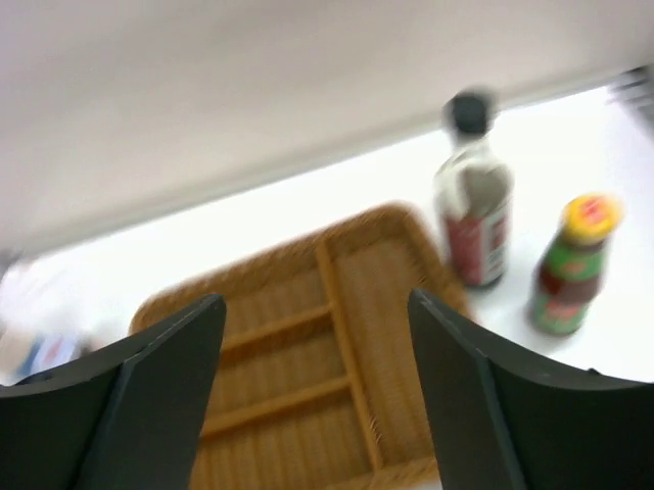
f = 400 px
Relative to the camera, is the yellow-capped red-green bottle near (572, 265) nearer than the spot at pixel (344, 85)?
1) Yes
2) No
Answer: 1
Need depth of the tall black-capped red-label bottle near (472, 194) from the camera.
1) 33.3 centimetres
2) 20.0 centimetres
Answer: 1
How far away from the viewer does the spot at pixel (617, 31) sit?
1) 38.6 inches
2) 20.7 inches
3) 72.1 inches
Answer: 2
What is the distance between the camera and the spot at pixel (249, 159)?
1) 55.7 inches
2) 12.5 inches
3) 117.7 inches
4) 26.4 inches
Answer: 4
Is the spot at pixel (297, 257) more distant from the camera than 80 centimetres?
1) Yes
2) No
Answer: 2
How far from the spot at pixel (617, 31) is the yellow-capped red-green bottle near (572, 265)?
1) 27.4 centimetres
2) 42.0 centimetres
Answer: 2
